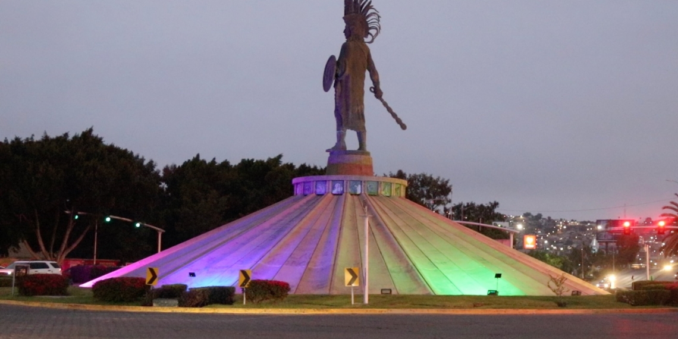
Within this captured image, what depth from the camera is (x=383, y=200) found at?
150 ft

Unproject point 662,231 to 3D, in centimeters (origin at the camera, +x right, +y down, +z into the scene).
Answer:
(1880, 361, 4938)

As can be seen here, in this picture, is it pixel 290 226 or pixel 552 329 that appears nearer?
pixel 552 329

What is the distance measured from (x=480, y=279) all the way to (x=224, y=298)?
12.5 m

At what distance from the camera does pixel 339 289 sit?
117 ft

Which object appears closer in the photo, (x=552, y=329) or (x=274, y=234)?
(x=552, y=329)

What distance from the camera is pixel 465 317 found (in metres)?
26.5

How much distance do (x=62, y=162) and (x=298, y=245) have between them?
2605 centimetres

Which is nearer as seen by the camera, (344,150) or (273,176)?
(344,150)

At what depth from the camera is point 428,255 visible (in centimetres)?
3950

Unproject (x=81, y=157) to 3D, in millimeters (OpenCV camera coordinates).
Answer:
(-17994, -809, 59250)

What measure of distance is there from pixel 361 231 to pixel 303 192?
7153mm

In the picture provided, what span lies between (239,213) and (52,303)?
43.4m

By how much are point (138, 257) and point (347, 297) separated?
3695 centimetres

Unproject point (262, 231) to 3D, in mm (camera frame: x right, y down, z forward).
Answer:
(-3860, 3139, 42875)

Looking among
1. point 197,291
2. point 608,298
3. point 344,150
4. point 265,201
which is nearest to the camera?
point 197,291

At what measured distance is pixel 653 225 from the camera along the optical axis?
2020 inches

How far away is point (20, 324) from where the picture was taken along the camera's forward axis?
71.6 feet

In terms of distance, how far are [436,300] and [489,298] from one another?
8.10 feet

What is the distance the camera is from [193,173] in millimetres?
75062

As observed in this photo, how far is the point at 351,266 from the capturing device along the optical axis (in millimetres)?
37781

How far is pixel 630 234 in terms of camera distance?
168ft

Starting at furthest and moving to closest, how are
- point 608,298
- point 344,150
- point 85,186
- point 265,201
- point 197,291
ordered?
1. point 265,201
2. point 85,186
3. point 344,150
4. point 608,298
5. point 197,291
